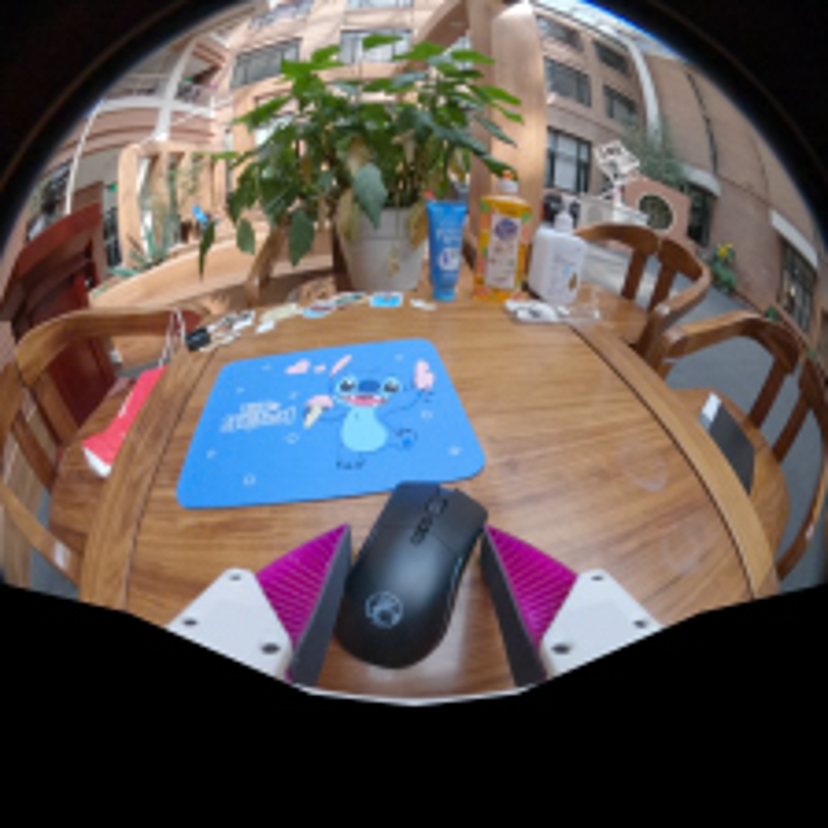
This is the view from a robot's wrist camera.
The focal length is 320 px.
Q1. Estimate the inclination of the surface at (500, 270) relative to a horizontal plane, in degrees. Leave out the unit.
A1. 88

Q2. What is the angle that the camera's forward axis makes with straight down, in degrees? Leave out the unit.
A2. 48

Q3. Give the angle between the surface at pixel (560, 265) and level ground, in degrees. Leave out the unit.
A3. 89

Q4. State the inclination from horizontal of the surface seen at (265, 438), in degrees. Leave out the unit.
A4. 2

